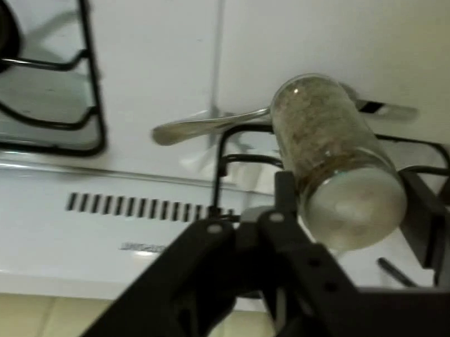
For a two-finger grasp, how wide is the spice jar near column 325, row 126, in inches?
Roughly 1.5 in.

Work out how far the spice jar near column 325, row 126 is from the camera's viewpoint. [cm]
About 17.8 cm from the camera.

